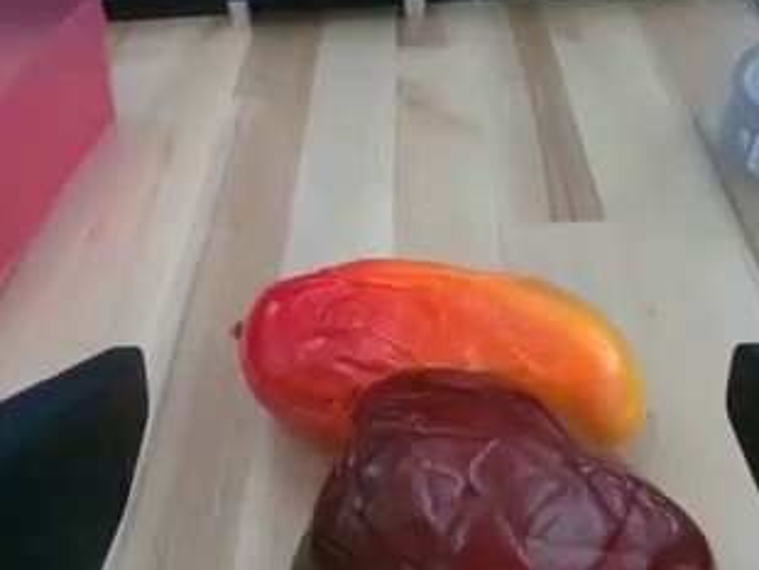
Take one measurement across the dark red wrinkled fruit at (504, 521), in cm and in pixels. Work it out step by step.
Actual span ≈ 8.1 cm
Edges: (312, 521), (691, 521)
Apparent span = 691 − 312 = 379 px
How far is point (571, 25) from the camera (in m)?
0.455
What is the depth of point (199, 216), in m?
0.347
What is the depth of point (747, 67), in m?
0.345
